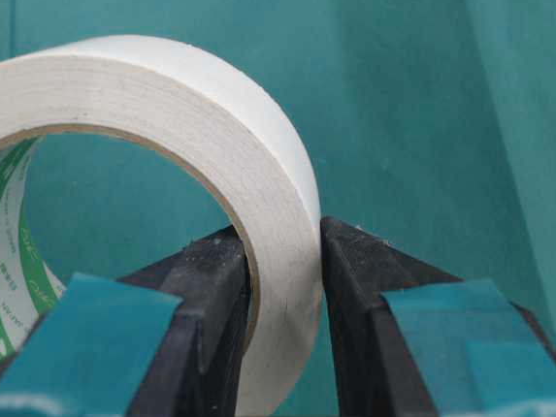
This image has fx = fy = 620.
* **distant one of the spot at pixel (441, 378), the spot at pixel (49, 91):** the spot at pixel (49, 91)
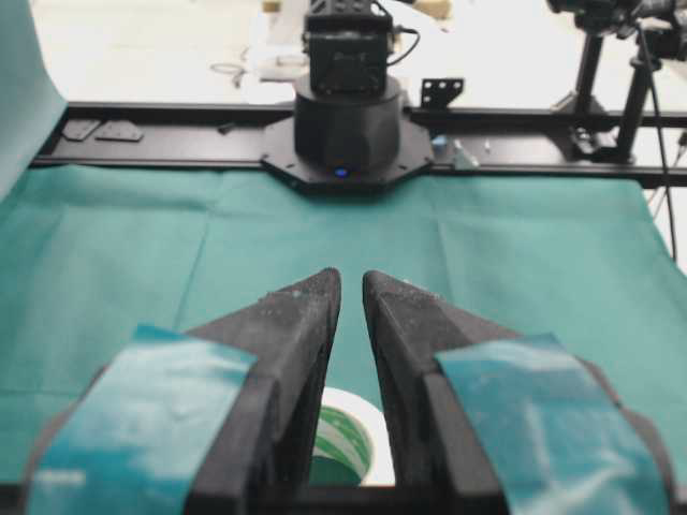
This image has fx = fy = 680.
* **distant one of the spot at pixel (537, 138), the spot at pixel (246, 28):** the spot at pixel (246, 28)
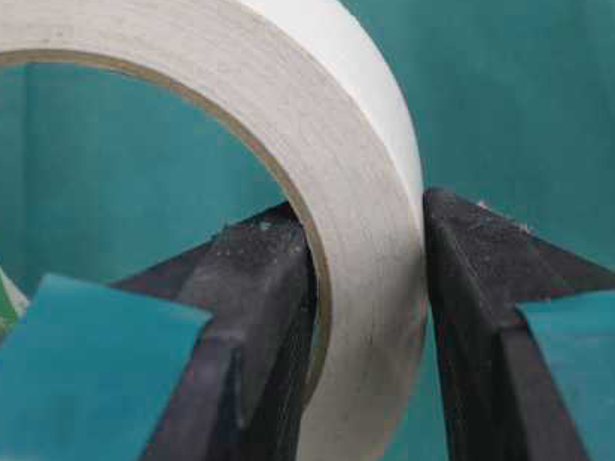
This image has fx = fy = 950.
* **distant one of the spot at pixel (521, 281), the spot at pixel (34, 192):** the spot at pixel (34, 192)
